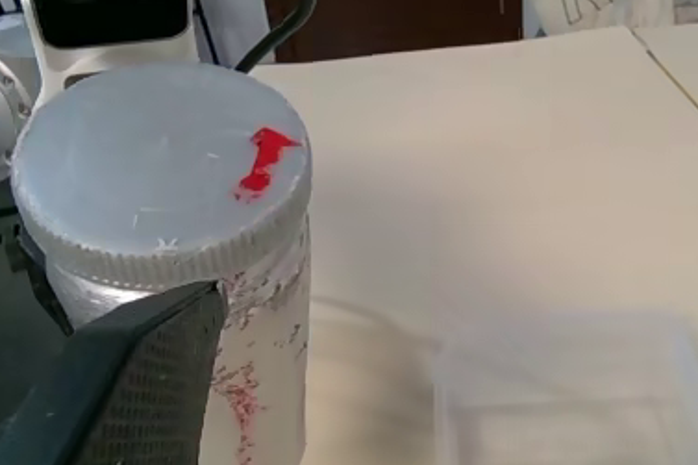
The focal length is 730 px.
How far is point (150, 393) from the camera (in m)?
0.075
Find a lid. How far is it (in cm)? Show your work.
Location: (162, 175)
Edge pixels: (15, 195), (311, 155)
Size in the image = √((311 − 15)² + (195 − 155)²) = 299 px
True size ≈ 5.4 cm
Depth = focal length × true size ÷ size in the image = 730 × 5.4 ÷ 299 = 13.2 cm
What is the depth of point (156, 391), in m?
0.077
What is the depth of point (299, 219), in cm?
14.5
